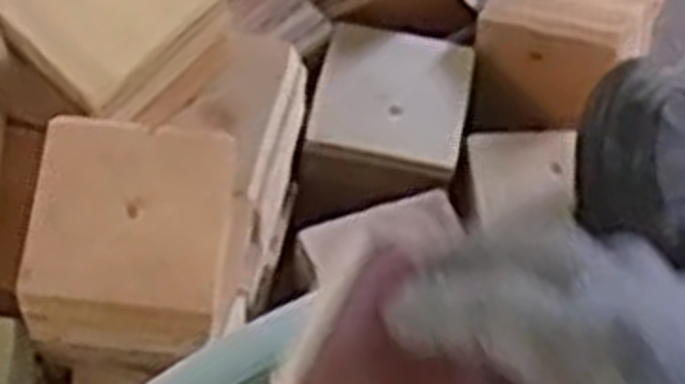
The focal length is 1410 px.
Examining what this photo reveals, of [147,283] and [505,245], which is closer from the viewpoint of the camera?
[505,245]

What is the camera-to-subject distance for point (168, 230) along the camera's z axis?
64.1 centimetres

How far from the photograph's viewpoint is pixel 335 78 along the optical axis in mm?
882

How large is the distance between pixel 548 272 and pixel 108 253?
0.832 ft

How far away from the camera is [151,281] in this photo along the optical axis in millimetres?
631

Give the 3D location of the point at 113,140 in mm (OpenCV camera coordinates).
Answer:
(-108, -24, 659)

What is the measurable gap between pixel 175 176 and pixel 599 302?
277 mm

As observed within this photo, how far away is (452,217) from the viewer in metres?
0.843

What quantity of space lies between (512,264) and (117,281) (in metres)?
0.233

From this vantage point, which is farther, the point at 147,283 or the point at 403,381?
the point at 147,283

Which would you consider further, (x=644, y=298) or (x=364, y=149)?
(x=364, y=149)

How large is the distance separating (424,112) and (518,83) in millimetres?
62

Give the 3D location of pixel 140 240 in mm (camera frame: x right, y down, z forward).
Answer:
(-92, 22, 640)

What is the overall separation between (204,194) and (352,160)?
0.214m

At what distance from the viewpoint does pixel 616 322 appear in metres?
0.419

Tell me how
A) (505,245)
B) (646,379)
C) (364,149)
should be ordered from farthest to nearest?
(364,149) > (505,245) > (646,379)

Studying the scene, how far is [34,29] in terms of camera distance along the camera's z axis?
0.691 meters

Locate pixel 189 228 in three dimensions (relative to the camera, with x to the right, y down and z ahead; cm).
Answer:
(-7.0, 1.7, 64.3)

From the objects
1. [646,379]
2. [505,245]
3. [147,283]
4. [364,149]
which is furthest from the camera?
[364,149]

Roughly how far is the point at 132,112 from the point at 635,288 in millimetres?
330

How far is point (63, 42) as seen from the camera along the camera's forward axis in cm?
68.7

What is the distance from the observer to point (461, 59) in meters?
0.899

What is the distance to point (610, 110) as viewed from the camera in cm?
80.6
